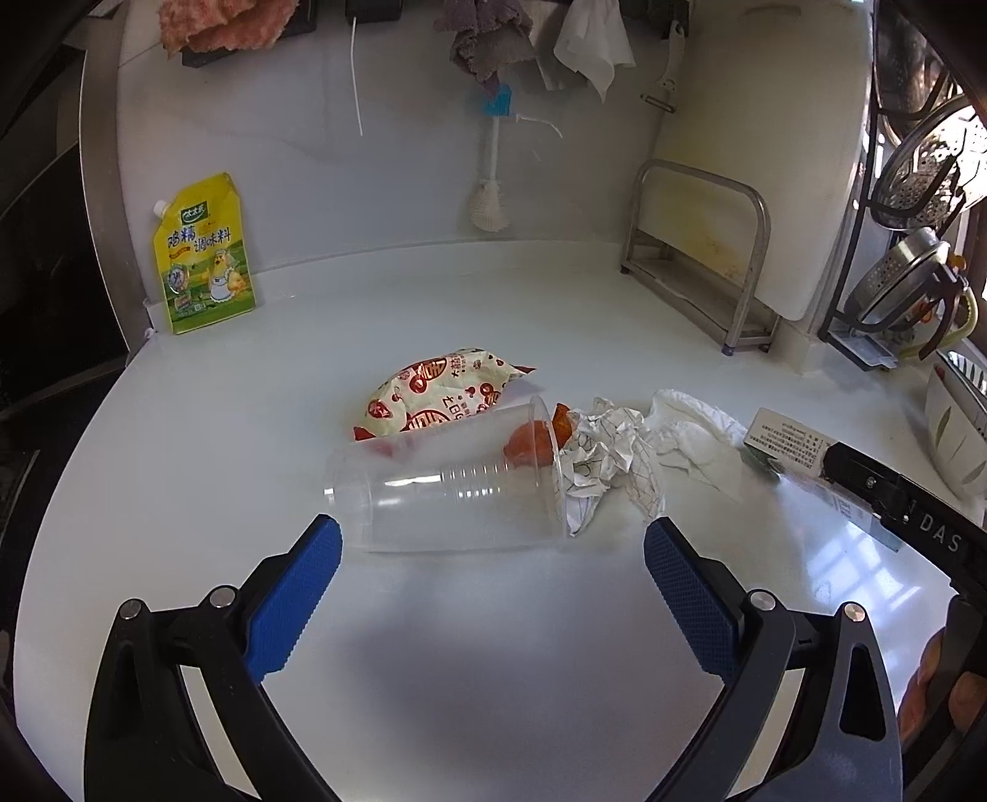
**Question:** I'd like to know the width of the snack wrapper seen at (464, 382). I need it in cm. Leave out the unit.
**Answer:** 3.9

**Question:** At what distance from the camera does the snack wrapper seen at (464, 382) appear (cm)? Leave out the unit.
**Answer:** 23.9

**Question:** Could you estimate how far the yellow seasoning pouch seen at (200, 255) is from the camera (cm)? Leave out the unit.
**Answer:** 31.8

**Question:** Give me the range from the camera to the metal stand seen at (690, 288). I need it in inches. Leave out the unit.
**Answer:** 15.7

